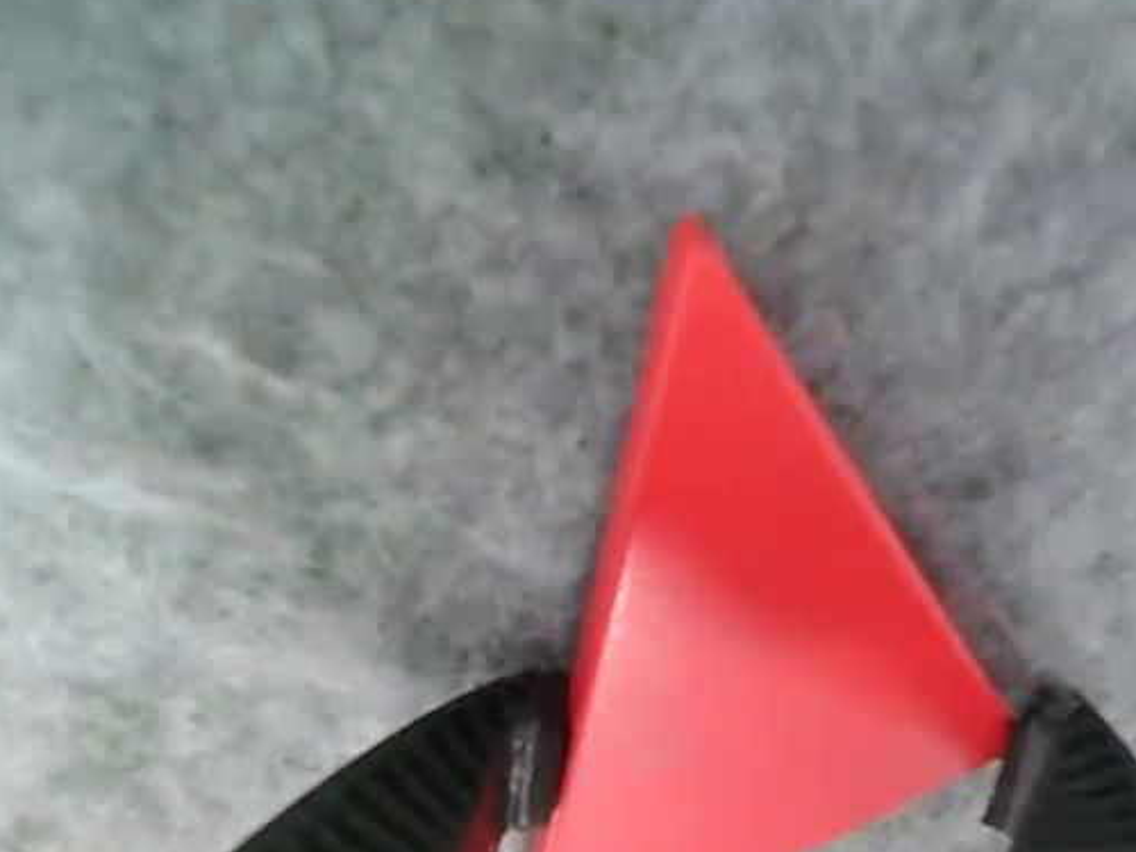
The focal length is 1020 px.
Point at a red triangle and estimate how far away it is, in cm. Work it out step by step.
Location: (780, 685)
Opposite edges: (591, 595), (986, 680)
Size in pixels = √((986 - 591)² + (680 - 595)²) = 404 px
True size ≈ 4.3 cm
Depth = focal length · true size / size in pixels = 1020 · 4.3 / 404 = 10.9 cm
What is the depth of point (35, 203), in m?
0.09
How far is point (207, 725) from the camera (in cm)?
11.6
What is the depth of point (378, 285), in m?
0.09
